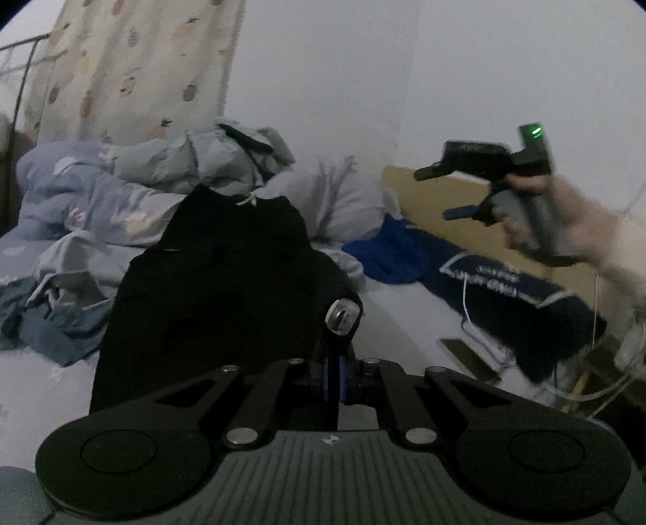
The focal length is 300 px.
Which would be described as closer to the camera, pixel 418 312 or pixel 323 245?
pixel 418 312

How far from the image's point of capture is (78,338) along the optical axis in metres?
0.332

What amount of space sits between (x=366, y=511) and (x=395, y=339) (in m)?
0.586

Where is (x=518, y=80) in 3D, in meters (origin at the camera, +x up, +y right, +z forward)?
(0.829, 0.805, 0.903)

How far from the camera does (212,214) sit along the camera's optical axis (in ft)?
2.582

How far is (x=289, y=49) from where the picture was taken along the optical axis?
120.3 centimetres

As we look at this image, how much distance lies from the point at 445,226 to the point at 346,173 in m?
0.518

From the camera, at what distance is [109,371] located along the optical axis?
0.980ft

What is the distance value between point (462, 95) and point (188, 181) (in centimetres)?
130.4

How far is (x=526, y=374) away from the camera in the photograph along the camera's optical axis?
0.585 metres

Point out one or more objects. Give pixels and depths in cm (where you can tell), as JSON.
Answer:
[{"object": "phone", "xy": [468, 359], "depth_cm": 56.6}, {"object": "metal button", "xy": [342, 317]}, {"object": "dark blue garment", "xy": [525, 299], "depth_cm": 63.8}, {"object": "black garment", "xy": [226, 290], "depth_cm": 51.4}, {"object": "bed", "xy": [403, 323], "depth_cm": 68.3}]

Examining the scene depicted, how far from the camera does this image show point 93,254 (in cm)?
47.0

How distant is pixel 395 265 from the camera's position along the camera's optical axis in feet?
3.374

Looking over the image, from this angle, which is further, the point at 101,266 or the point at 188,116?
the point at 188,116

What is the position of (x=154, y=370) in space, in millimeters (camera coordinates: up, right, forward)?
(-129, -235, 333)

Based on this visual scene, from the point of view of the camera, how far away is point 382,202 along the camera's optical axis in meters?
1.175

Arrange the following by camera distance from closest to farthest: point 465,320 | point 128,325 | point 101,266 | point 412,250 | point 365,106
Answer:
1. point 128,325
2. point 101,266
3. point 465,320
4. point 412,250
5. point 365,106

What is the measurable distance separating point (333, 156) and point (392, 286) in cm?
57.8
